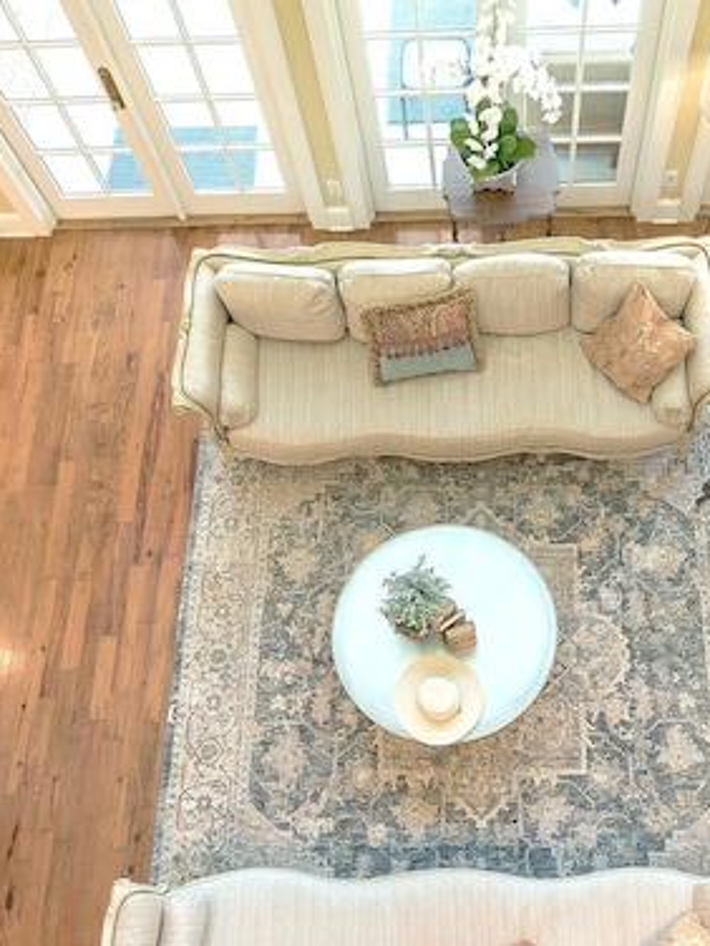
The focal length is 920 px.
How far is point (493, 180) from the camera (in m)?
4.027
